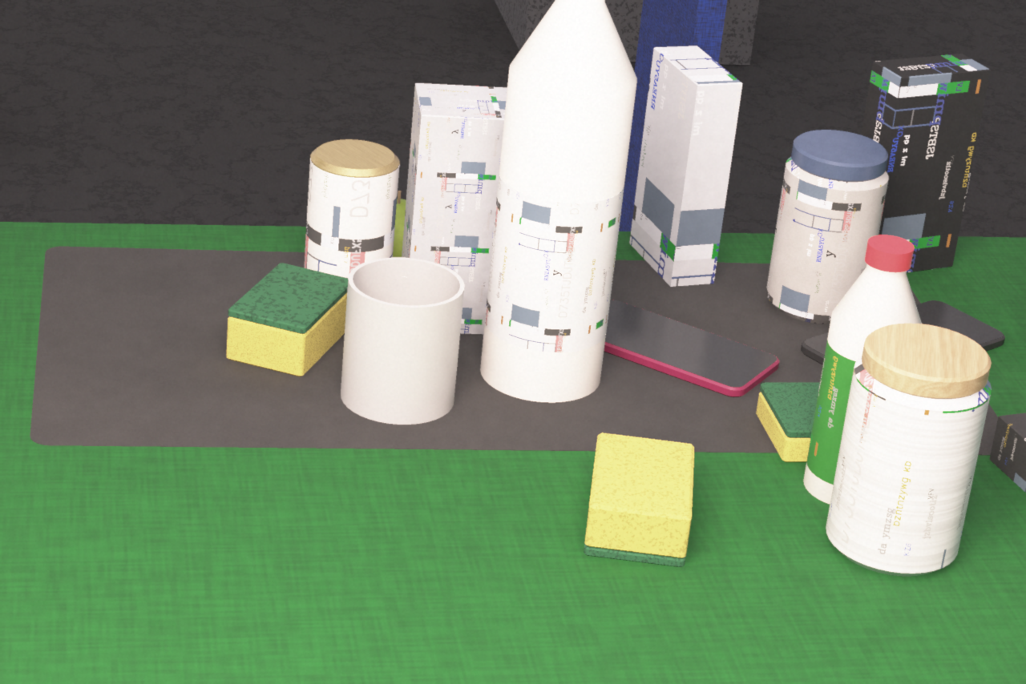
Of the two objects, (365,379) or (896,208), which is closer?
(365,379)

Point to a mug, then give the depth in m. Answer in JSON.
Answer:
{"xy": [401, 340], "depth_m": 1.582}

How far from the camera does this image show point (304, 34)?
4454 millimetres

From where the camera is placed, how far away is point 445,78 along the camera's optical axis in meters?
4.312

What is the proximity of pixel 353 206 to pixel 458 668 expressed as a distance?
0.463 m

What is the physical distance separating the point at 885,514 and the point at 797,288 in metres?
0.371

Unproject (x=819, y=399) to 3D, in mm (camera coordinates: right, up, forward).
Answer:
(205, -38, 1556)

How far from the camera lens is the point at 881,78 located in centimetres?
185.2

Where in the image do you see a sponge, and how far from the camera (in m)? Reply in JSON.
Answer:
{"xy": [640, 500], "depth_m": 1.474}

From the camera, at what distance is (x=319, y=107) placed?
4117mm

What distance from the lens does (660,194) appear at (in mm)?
1858

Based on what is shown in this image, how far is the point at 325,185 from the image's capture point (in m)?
1.704

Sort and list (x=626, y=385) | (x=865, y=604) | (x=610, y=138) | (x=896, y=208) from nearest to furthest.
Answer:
(x=865, y=604) → (x=610, y=138) → (x=626, y=385) → (x=896, y=208)

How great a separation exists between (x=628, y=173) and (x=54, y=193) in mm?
953

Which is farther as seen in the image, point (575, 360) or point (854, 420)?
point (575, 360)

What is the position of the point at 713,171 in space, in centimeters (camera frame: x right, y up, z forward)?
(15.7, 13.4, 182.0)

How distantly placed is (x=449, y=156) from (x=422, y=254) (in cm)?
7.9

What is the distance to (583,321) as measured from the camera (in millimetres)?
1640

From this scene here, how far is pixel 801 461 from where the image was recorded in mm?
1613
